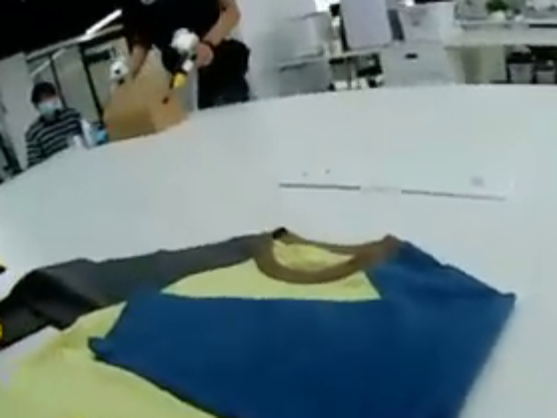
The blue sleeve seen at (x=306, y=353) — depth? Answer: 10.2 inches, roughly.
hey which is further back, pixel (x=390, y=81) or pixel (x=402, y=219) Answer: Pixel (x=390, y=81) is the more distant one.
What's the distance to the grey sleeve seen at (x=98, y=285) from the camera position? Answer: The camera is 16.6 inches from the grey sleeve seen at (x=98, y=285).
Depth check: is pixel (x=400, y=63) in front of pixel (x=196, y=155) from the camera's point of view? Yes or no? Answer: no
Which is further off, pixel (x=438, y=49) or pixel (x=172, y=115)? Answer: Pixel (x=438, y=49), by depth.
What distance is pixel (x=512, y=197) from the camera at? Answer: 15.2 inches, roughly.
